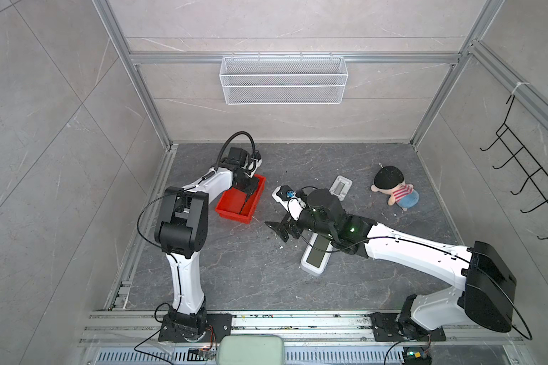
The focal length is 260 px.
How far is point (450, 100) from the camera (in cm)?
104.4
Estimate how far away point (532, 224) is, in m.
0.710
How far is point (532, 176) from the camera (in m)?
0.699
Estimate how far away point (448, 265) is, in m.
0.451
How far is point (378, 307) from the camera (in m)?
0.793
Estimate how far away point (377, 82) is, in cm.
103.5
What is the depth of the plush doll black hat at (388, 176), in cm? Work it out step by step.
Actual span ~ 11.0 cm
Endpoints: (374, 181), (402, 172)
Apparent span = sqrt((402 - 374)**2 + (181 - 172)**2) = 29 px
Distance from the camera = focal length * actual span / apparent span = 260 * 11.0 / 29 = 98.6 cm
